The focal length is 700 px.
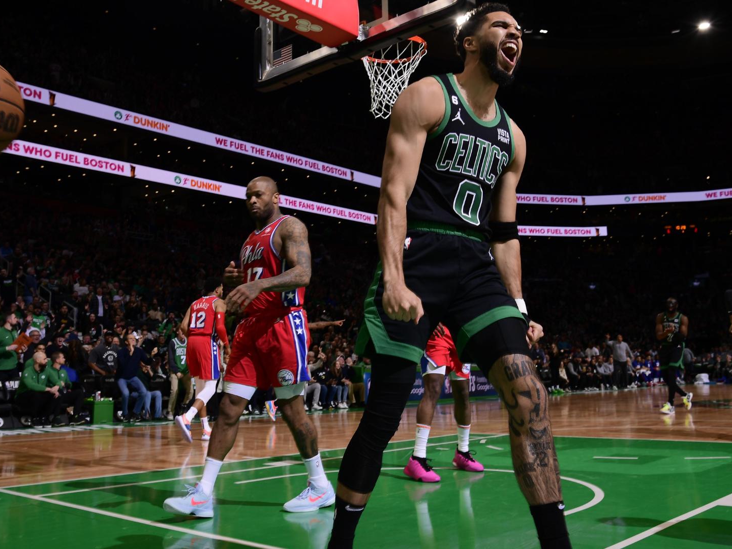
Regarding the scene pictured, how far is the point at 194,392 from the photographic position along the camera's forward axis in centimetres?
1221

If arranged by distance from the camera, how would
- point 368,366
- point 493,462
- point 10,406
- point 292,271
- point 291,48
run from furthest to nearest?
point 368,366 > point 10,406 > point 291,48 > point 493,462 > point 292,271

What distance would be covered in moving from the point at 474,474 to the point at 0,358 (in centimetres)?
881

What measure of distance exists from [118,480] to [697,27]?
3185 cm

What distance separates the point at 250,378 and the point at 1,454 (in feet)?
14.3

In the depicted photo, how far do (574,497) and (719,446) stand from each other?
3204 millimetres

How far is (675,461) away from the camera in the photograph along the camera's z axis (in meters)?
5.85

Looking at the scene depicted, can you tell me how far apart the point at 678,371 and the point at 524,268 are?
27.3 metres

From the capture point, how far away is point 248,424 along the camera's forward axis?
1122 centimetres

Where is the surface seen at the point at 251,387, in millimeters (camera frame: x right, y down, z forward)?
(-713, 704, 4371)

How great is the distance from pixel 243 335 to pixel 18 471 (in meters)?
2.87

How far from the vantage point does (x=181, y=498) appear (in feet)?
13.3

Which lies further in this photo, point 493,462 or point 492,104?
point 493,462

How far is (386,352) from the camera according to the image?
2460 mm

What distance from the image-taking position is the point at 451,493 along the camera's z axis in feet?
15.0

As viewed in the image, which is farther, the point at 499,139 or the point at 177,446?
the point at 177,446

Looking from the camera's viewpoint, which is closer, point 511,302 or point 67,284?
point 511,302

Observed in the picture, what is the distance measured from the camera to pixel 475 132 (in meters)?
2.75

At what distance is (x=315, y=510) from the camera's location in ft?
13.6

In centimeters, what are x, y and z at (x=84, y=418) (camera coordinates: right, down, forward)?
(-466, 239, 1168)

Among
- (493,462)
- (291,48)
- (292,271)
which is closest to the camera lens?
(292,271)

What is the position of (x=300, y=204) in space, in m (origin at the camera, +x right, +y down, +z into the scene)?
(-2.49, -2.69, 26.76)

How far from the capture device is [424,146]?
2.67 metres
